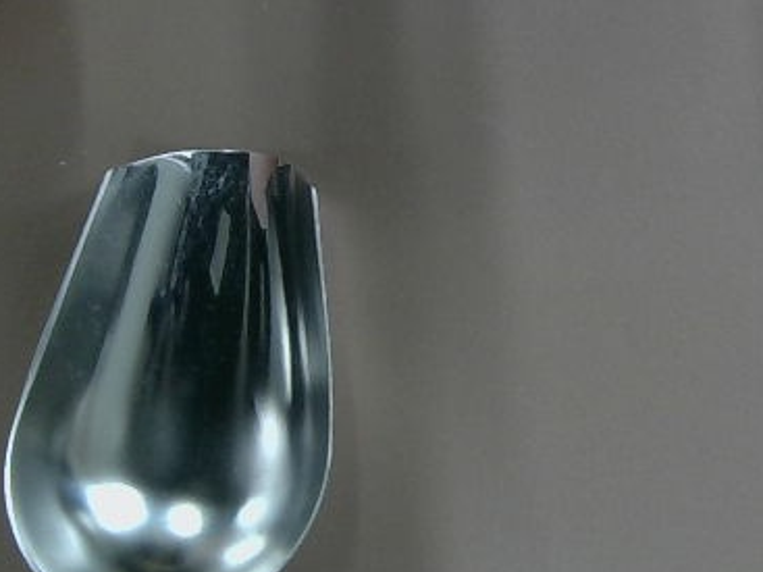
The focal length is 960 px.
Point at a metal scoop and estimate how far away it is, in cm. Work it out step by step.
Pixel: (171, 442)
Endpoints: (29, 374), (327, 467)
Span in the image = √((327 - 29)² + (467 - 374)²) = 312 px
Actual span ≈ 9.5 cm
Depth = focal length × actual span / span in the image = 960 × 9.5 / 312 = 29.2 cm
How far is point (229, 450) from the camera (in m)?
0.290
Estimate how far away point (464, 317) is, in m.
0.324
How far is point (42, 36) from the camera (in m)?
0.330
